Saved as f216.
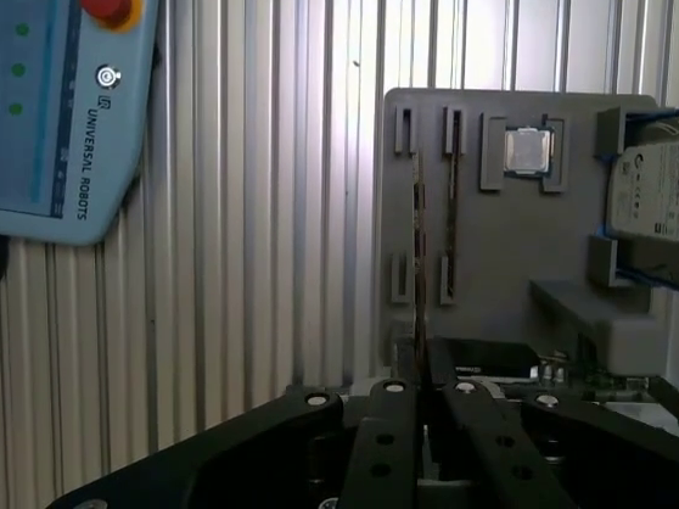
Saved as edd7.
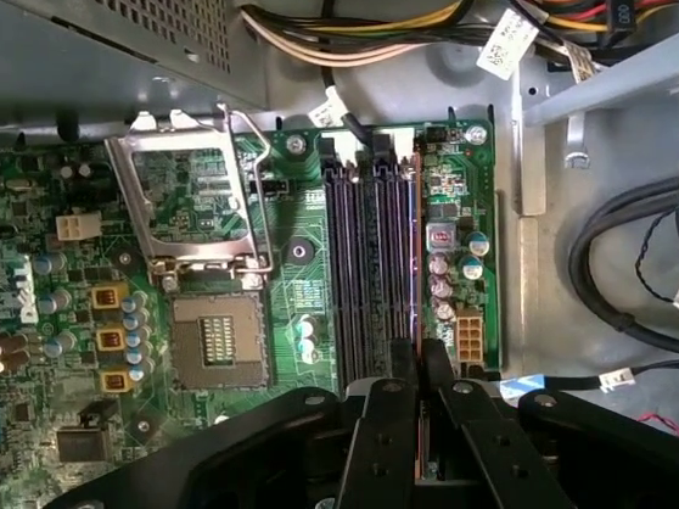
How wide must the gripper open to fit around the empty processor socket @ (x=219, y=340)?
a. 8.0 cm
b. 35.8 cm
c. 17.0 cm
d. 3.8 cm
d.
